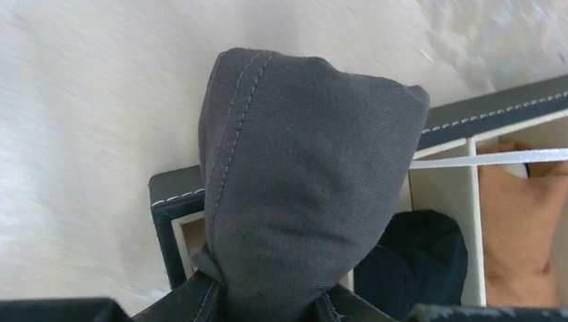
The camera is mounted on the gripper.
Find the distance between pixel <471, 4> and the camera. Measure in cm. Just the number. 20.8
Along the viewing direction, how far away is pixel <181, 127>, in cm? Just the number. 17.1
Compared with pixel <468, 25>, is pixel <337, 231> closer to the camera? Yes or no? Yes
which is nearer, pixel <454, 67> or pixel <325, 97> pixel <325, 97>
